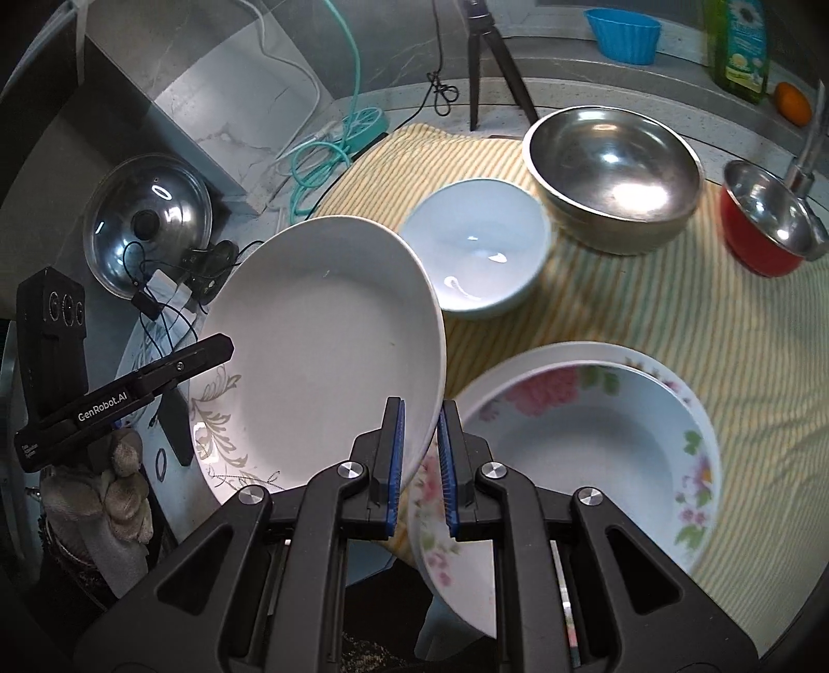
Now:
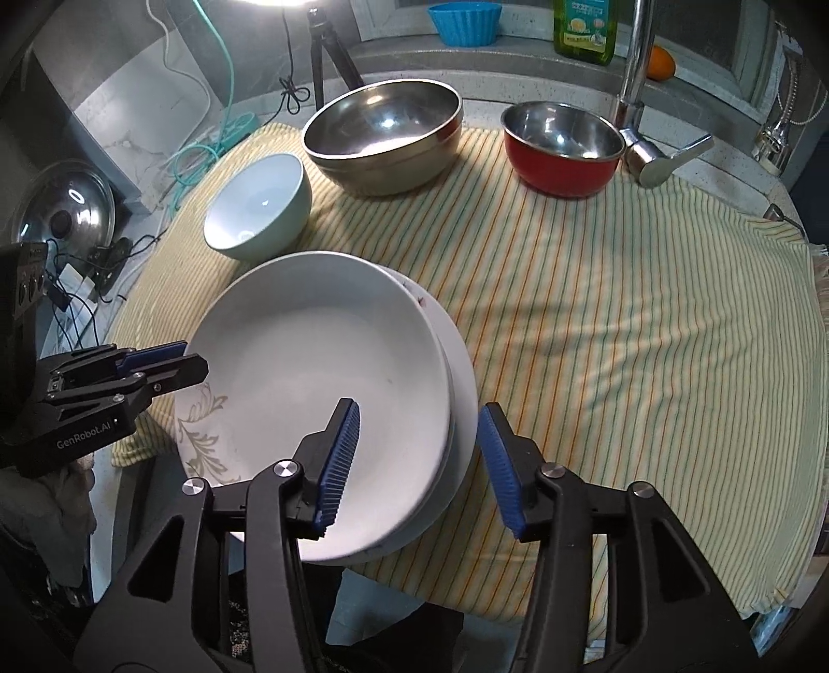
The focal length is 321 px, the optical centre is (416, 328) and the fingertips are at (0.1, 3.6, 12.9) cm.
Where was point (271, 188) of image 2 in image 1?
[479, 221]
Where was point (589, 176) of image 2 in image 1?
[792, 262]
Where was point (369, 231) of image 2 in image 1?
[606, 297]
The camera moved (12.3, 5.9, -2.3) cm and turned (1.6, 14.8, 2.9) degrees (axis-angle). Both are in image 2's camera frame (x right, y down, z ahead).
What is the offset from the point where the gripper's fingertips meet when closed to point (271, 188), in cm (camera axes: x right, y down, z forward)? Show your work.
In image 1: (479, 221)
Lens distortion: too large to triangulate
Depth by eye ≈ 26.5 cm
Right of the camera ≈ -14.0 cm
Down from the camera ≈ -13.5 cm
From the fingertips = (right, down, depth) - fingertips = (-14.0, -13.5, 26.5) - (0.1, 3.6, 12.9) = (-14.1, -17.1, 13.6) cm
Between the fingers? no
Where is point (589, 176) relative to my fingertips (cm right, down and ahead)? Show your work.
In image 1: (792, 262)
Lens distortion: too large to triangulate
Depth by eye ≈ 20.1 cm
Right of the camera ≈ 13.3 cm
Down from the camera ≈ -11.7 cm
From the fingertips = (right, down, depth) - fingertips = (13.3, -11.7, 20.1) - (0.1, 3.6, 12.9) = (13.2, -15.3, 7.2) cm
Between the fingers? no
